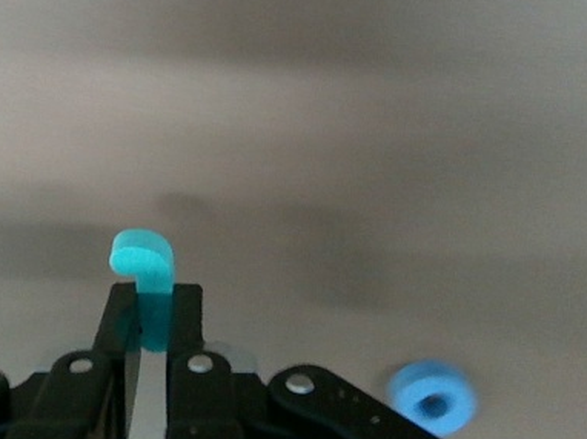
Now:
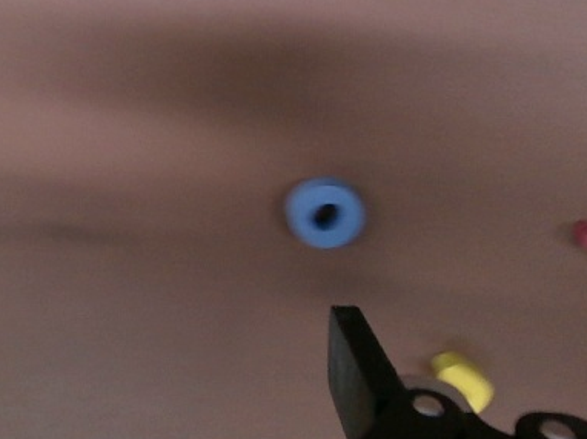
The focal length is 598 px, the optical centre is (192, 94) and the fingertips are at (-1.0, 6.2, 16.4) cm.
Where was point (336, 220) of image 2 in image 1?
[446, 409]
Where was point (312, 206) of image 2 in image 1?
[418, 399]
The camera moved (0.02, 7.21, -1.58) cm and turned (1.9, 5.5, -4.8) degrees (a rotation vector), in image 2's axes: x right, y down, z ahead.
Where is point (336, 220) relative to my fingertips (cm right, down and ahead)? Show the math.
Same point in image 1: (446, 409)
Lens distortion: small
With the camera's turn undone = (446, 409) rotated by (-1.9, -5.5, 4.8) degrees = (358, 441)
Disparity in y = 441 - 220 = 221 px
Pixels from centre = 441 - 94 = 347 px
Depth = (focal length * move down - pixels from centre * move ahead) / disparity = (598 * 7.21 - 347 * (-1.58)) / 221 = (4311.58 - (-548.26)) / 221 = 4859.84 / 221 = 22.0 cm
Right of the camera = (x - centre x) * depth / focal length = (336 - 192) * 22.0 / 598 = 5.3 cm
Down from the camera = (y - centre y) * depth / focal length = (220 - 94) * 22.0 / 598 = 4.6 cm
From the fingertips = (right, down, depth) - fingertips = (5.3, 4.6, 22.0) - (-1.0, 6.2, 16.4) = (6.3, -1.6, 5.6) cm
Is that point where the fingertips would close? no
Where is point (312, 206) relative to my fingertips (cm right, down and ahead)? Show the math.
Same point in image 1: (418, 399)
Lens distortion: small
With the camera's turn undone = (418, 399) rotated by (-1.9, -5.5, 4.8) degrees = (331, 430)
Disparity in y = 430 - 206 = 224 px
Pixels from centre = 430 - 94 = 336 px
Depth = (focal length * move down - pixels from centre * move ahead) / disparity = (598 * 7.21 - 336 * (-1.58)) / 224 = (4311.58 - (-530.88)) / 224 = 4842.46 / 224 = 21.6 cm
Right of the camera = (x - centre x) * depth / focal length = (312 - 192) * 21.6 / 598 = 4.3 cm
Down from the camera = (y - centre y) * depth / focal length = (206 - 94) * 21.6 / 598 = 4.0 cm
From the fingertips = (right, down, depth) - fingertips = (4.3, 4.0, 21.6) - (-1.0, 6.2, 16.4) = (5.3, -2.2, 5.2) cm
Is that point where the fingertips would close? no
